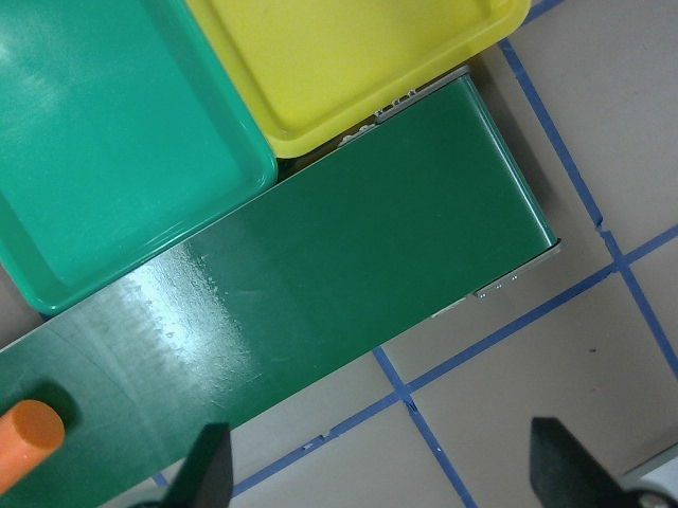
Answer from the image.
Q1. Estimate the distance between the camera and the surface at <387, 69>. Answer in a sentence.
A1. I'd estimate 434 mm.

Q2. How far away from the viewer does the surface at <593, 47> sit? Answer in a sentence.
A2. That's 437 mm.

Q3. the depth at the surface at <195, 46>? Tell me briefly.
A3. Estimated at 400 mm.

